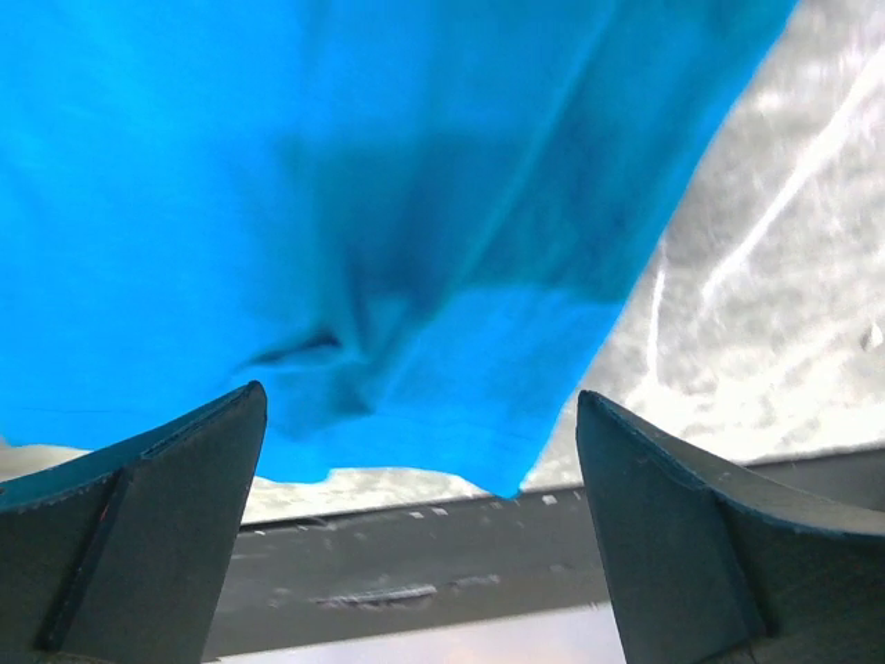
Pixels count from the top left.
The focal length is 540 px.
(1) Is the bright blue t-shirt at pixel 346,208 right of the claw?
Solution: No.
(2) Could you work out how the dark rail at pixel 416,567 must move to reach the bright blue t-shirt at pixel 346,208, in terms of the camera's left/right, up/down and forward/back? (in centimeters) Roughly is fine.
Solution: left: 1 / up: 16 / back: 12
